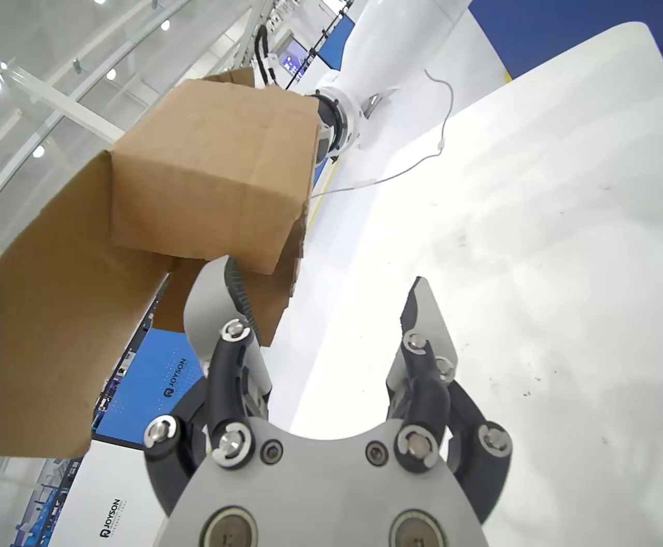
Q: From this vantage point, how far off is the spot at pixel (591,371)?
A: ~22.6 centimeters
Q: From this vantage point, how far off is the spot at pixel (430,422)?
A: ~6.5 centimeters
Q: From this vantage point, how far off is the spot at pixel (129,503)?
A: ~220.2 centimeters
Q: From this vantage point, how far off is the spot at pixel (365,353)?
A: ~49.3 centimeters
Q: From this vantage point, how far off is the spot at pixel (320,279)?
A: ~240.7 centimeters
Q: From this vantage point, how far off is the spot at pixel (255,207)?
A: ~11.1 centimeters
